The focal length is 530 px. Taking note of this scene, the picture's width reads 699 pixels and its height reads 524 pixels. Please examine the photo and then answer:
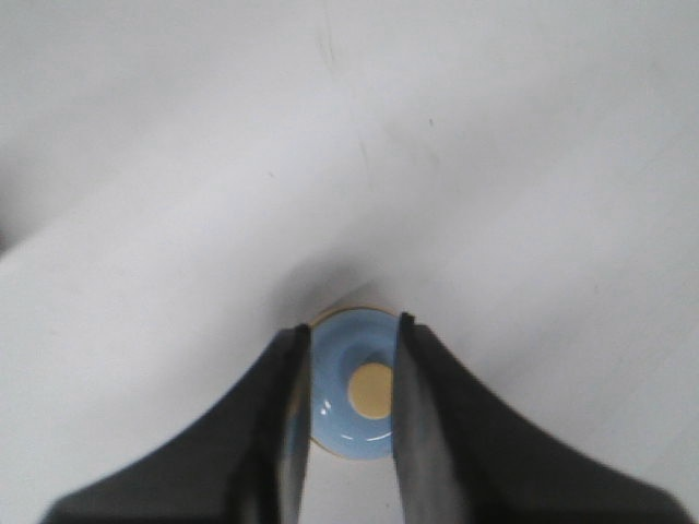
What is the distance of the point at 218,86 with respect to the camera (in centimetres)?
24.5

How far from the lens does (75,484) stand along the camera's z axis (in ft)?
0.717

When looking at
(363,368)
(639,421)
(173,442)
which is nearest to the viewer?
(173,442)

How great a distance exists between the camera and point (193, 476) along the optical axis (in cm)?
6.4

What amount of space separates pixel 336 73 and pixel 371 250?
0.085 m

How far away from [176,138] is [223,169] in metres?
0.025

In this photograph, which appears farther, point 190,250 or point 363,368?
point 190,250

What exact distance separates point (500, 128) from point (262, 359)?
0.651 feet

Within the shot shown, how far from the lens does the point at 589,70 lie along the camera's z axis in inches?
10.71

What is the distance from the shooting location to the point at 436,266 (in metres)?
0.250

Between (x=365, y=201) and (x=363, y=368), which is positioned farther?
(x=365, y=201)

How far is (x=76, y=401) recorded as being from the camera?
22.2cm

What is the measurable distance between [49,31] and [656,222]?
29.7cm

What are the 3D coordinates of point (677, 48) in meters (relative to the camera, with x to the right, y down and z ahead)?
(0.170, -0.098, 0.280)

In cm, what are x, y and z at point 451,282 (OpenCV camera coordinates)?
(4.7, 2.1, 25.0)

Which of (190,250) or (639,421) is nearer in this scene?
(190,250)

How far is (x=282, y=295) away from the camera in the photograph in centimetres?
23.9

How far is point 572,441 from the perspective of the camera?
9.82 inches

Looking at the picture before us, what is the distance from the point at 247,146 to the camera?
244mm

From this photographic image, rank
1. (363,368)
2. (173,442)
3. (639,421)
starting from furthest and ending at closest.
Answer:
(639,421) → (363,368) → (173,442)

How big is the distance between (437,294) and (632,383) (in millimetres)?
104

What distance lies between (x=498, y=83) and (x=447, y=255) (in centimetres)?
9.0

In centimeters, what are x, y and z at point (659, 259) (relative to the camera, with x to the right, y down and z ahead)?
(15.2, 1.1, 26.5)
